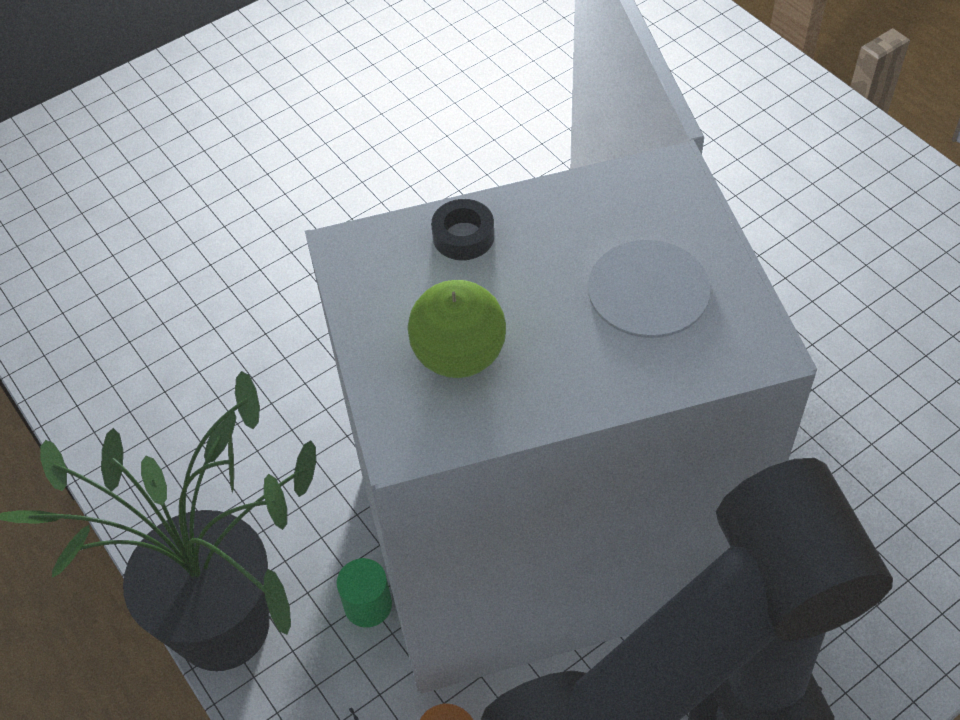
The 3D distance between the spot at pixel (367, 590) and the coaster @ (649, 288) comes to 47 cm.
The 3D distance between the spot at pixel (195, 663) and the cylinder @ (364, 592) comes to 19 cm.
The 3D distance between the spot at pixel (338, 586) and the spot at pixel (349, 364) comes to 38 cm.
